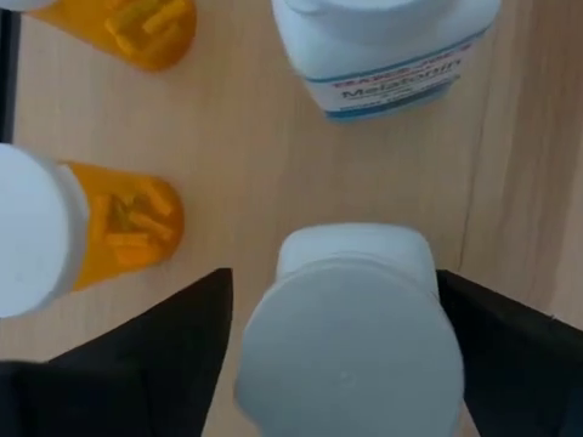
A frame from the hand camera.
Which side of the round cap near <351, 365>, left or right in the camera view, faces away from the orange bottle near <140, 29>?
Right.
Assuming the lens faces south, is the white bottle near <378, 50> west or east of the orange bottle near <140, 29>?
West.
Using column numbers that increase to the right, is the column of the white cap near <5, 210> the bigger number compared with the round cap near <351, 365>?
No.
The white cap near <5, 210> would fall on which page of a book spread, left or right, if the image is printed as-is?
Left.
